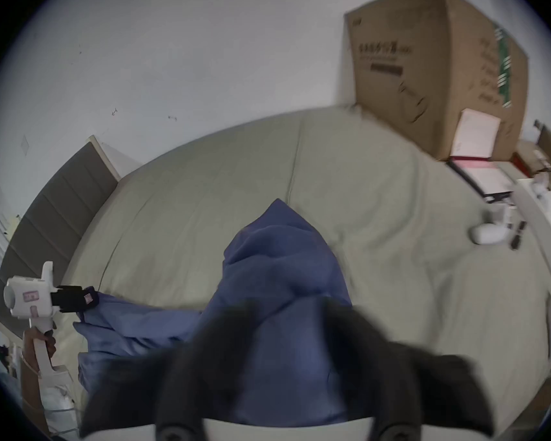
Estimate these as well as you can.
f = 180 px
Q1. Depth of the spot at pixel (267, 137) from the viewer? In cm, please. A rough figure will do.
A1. 58 centimetres

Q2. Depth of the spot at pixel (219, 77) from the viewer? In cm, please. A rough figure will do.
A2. 65 centimetres

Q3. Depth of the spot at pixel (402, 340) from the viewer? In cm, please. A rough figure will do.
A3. 14 centimetres

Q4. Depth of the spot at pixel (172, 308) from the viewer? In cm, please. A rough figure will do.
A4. 24 centimetres

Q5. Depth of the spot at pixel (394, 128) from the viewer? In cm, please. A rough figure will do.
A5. 48 centimetres

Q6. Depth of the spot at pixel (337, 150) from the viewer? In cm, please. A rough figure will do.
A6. 43 centimetres

